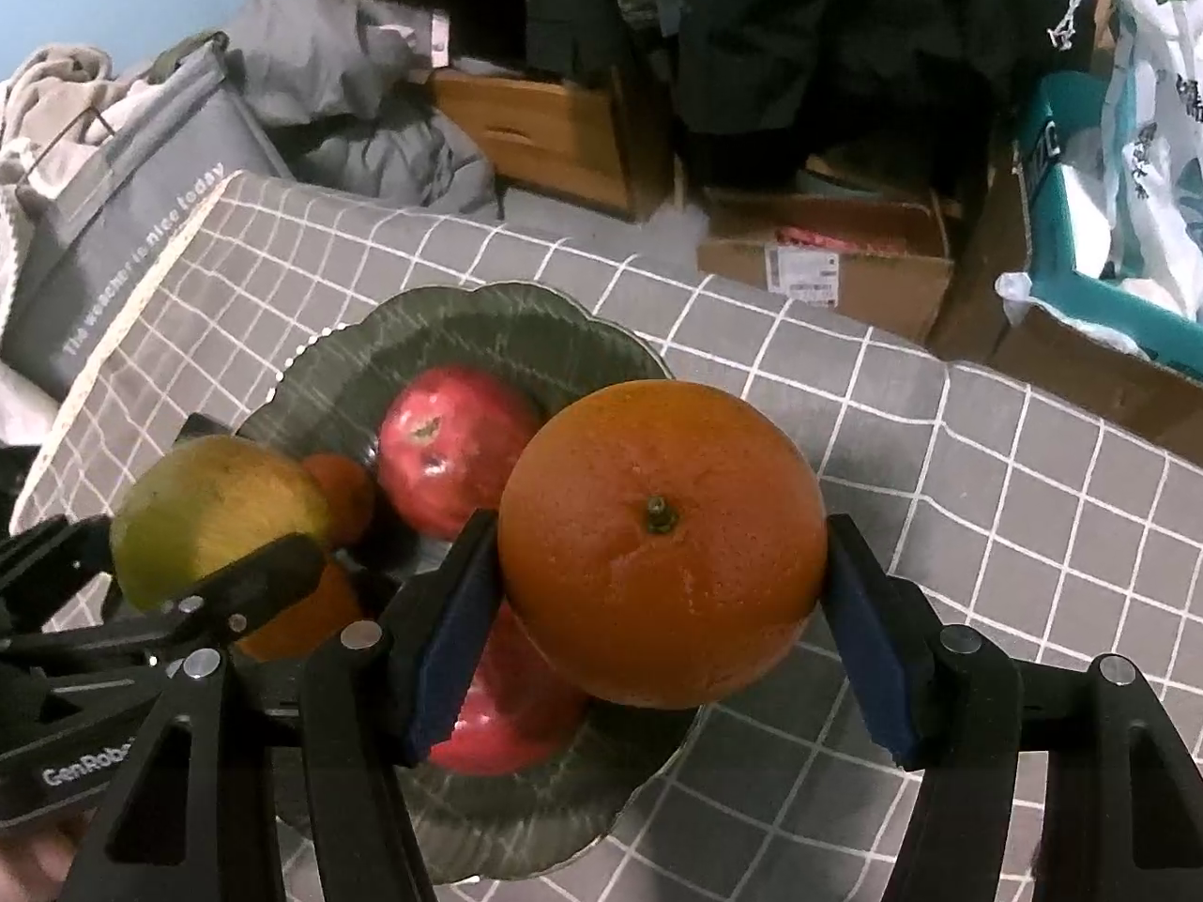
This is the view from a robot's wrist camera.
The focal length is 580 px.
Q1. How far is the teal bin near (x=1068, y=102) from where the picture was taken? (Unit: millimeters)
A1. Approx. 362 millimeters.

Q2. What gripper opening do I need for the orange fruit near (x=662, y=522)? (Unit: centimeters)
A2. Approx. 5.8 centimeters.

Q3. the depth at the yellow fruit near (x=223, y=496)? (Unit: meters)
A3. Approx. 0.126 meters.

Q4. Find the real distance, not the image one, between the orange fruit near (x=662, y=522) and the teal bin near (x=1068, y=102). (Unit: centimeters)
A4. Approx. 51.1 centimeters.

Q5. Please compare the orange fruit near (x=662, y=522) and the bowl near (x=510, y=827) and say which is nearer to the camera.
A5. The orange fruit.

